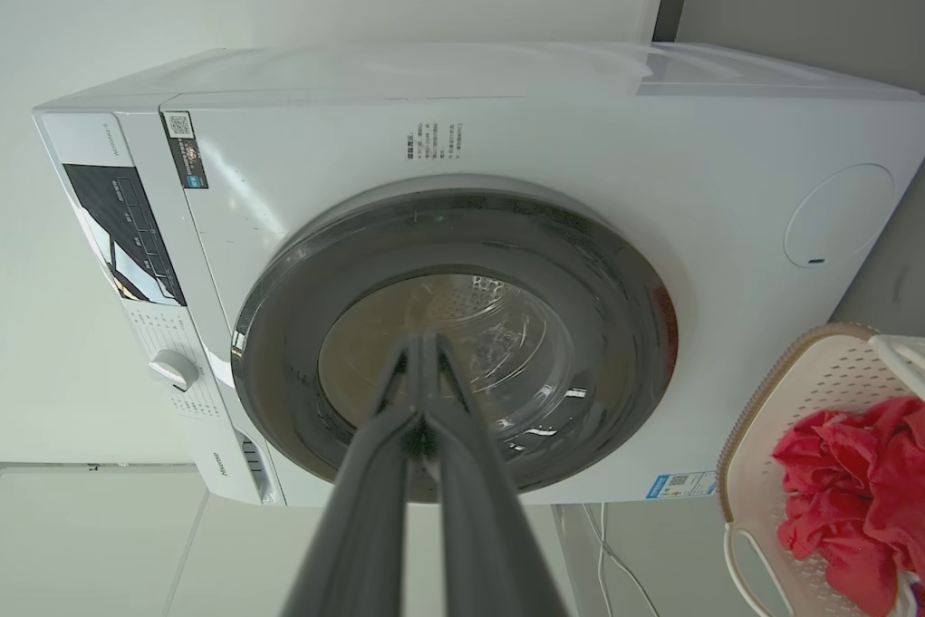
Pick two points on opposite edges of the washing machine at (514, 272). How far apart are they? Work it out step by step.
Physical size ≈ 81.4 cm
Edges: (105, 276), (857, 270)
Size in pixels = √((857 - 105)² + (276 - 270)²) = 752 px
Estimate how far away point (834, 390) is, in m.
0.45
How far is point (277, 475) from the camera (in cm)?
67.5
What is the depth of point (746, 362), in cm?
54.6
